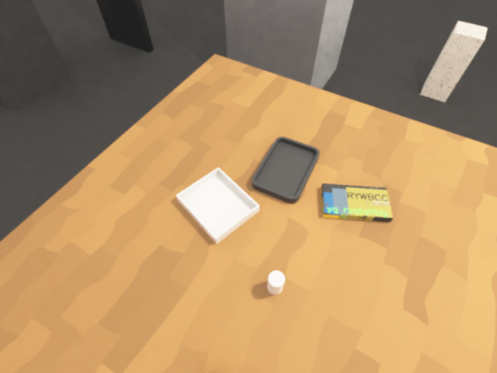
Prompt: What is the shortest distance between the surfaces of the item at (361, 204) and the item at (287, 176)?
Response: 0.023 m

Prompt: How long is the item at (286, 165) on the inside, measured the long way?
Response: 0.104 m

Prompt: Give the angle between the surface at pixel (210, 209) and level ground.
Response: 0 deg

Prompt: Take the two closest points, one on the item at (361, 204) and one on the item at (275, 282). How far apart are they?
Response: 0.115 m

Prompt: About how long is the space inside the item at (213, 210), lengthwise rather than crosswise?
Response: 0.090 m

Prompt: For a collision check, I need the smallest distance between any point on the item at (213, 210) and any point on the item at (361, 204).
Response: 0.092 m

